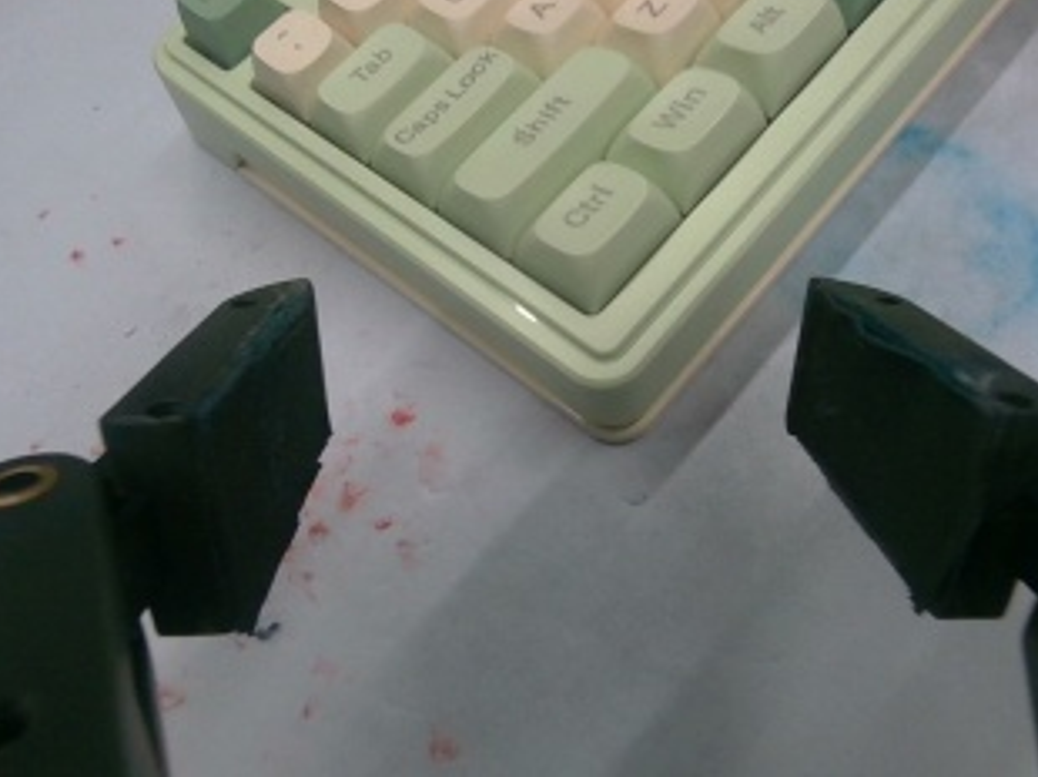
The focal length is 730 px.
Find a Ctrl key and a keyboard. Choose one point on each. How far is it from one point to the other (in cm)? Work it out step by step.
Ctrl key: pixel (614, 216), depth ~ 11.2 cm
Keyboard: pixel (574, 149), depth ~ 12.1 cm
Difference in the image plane ~ 1.4 cm
Depth difference = 12.1 - 11.2 = 0.9 cm
Total distance = sqrt(difference in the image plane**2 + depth difference**2) = sqrt(1.4**2 + 0.9**2) = 1.7 cm
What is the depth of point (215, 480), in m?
0.08
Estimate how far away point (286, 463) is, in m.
0.09
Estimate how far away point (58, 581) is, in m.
0.06
